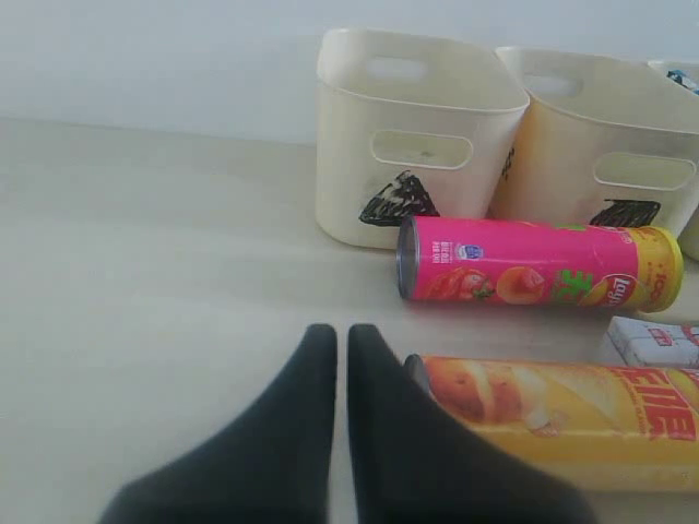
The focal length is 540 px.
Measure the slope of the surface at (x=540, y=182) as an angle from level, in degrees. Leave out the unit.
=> 84
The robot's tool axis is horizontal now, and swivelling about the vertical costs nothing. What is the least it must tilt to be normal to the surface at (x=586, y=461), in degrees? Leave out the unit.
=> 18
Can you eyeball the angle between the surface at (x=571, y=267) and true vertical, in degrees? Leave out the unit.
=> 27
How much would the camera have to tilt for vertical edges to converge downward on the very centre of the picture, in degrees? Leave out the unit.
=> 55
